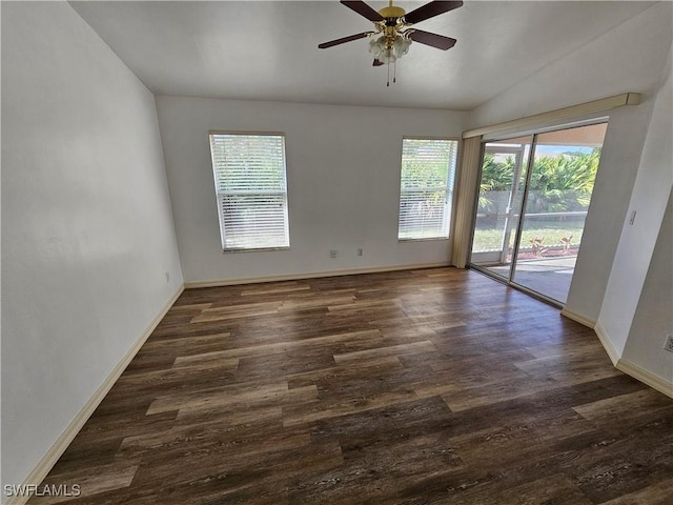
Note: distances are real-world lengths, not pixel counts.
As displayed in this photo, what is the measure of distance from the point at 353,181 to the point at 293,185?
0.89 meters

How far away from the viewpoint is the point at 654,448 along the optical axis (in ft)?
5.10

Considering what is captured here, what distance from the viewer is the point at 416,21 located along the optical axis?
1604 millimetres

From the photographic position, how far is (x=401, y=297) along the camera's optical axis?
3559 mm

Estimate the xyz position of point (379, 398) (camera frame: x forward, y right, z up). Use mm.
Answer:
(1931, 297, -1016)

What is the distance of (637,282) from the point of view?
84.0 inches

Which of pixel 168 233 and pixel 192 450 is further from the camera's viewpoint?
pixel 168 233

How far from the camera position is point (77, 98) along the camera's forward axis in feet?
6.21

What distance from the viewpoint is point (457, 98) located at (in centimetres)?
378

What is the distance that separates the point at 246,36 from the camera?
2.35m

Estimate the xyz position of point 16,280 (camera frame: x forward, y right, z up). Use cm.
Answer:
(135, -156, -14)

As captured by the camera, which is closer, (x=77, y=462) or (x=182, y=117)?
(x=77, y=462)

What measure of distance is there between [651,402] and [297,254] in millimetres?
3695

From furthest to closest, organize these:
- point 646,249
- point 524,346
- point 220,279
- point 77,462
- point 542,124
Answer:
point 220,279
point 542,124
point 524,346
point 646,249
point 77,462

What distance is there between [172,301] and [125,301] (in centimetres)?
110

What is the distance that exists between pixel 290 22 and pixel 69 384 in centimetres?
297

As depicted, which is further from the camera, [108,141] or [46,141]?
[108,141]

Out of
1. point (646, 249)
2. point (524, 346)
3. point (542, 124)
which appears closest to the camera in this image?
point (646, 249)

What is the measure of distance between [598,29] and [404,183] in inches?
96.2

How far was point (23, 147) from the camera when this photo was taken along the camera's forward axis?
1.44m

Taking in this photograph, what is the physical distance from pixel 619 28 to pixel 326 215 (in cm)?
341

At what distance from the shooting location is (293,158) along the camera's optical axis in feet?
12.4

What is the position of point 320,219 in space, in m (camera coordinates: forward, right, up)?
(4.12, -0.24, 0.49)
